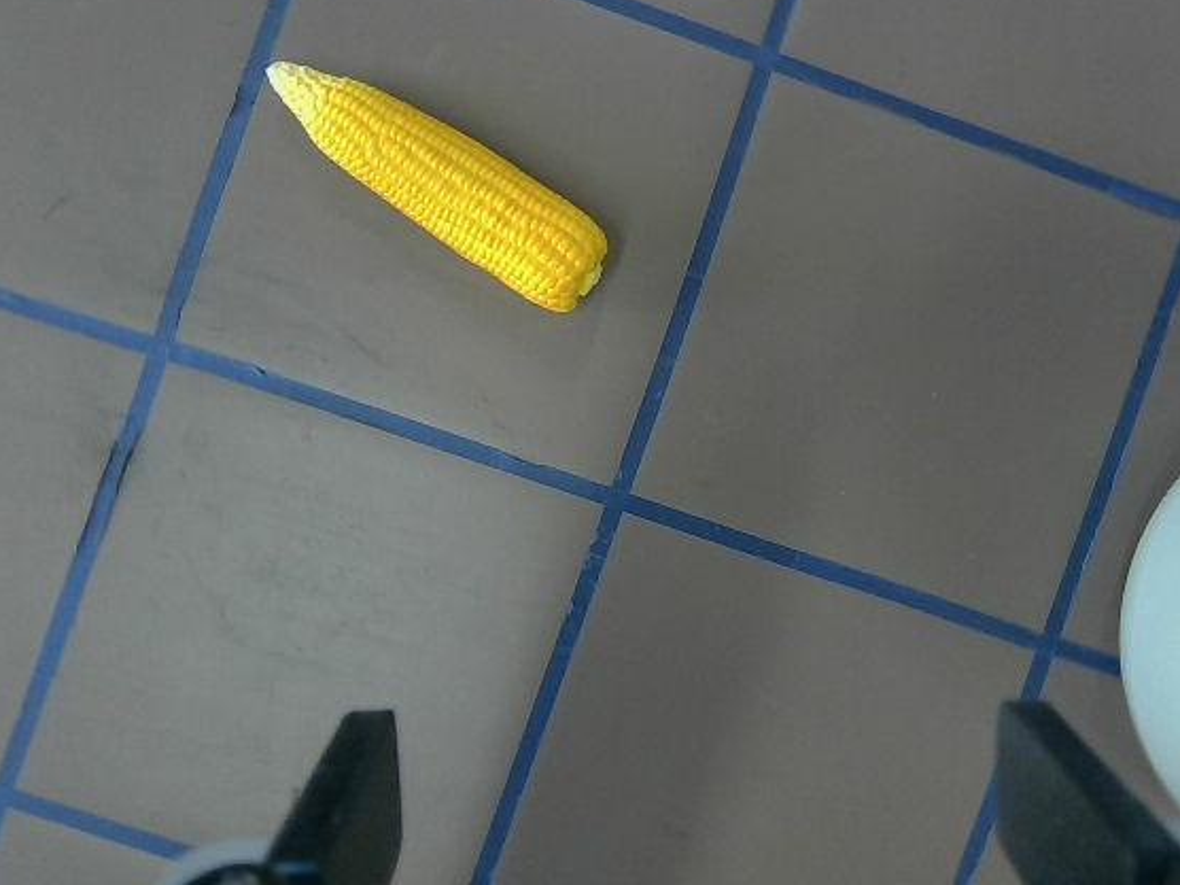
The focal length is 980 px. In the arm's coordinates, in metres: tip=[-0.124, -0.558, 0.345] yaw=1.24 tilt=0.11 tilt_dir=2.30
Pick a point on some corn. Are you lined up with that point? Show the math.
Corn: pixel (453, 185)
Spot straight below the gripper: (600, 488)
Gap right in the image ≈ -0.068 m
Gap up in the image ≈ 0.145 m
Image right, in the arm's axes = (cos(yaw), sin(yaw)) = (cos(1.24), sin(1.24)) = (0.325, 0.946)
Image up, in the arm's axes = (-sin(yaw), cos(yaw)) = (-0.946, 0.325)
Move = gap right × image right + gap up × image up = -0.068 × (0.325, 0.946) + 0.145 × (-0.946, 0.325) = (-0.159, -0.017) m
Target = tip + move = (-0.124, -0.558) + (-0.159, -0.017) = (-0.283, -0.575) m
Length of the move = √((-0.159)² + (-0.017)²) = 0.160 m
Lined up (within 0.02 m)? 0.160 ≥ 0.02, so no
